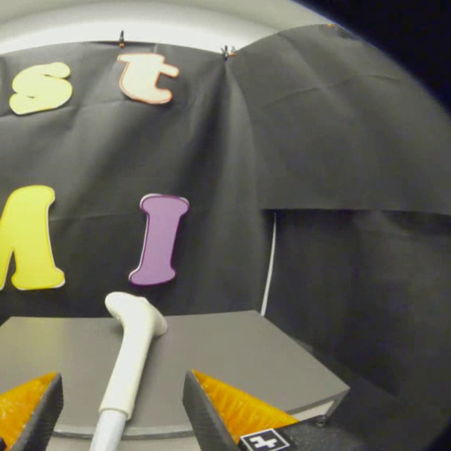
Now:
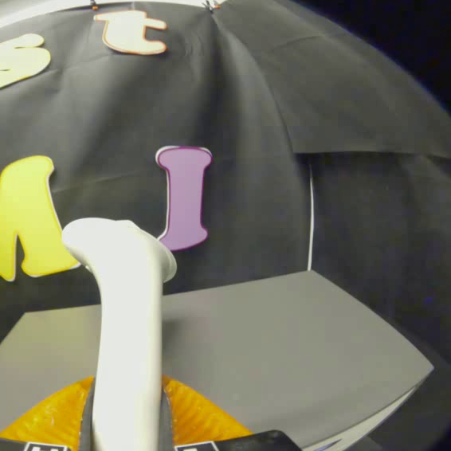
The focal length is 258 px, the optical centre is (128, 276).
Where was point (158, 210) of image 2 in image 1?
[135, 249]
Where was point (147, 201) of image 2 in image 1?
[127, 239]
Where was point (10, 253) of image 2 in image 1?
[4, 266]
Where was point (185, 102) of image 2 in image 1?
[176, 155]
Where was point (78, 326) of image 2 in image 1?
[51, 336]
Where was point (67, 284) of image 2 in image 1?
[47, 299]
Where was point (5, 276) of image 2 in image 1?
out of view
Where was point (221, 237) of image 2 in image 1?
[187, 277]
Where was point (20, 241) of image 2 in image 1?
[14, 257]
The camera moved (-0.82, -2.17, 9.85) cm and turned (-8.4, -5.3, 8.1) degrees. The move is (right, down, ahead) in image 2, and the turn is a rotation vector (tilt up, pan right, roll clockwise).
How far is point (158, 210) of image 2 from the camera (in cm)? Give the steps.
Same point in image 1: (135, 249)
Lens distortion: too large to triangulate
Depth by eye ≈ 57.4 cm
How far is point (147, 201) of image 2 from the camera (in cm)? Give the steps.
Same point in image 1: (127, 239)
Lens distortion: too large to triangulate
Depth by eye ≈ 56.2 cm
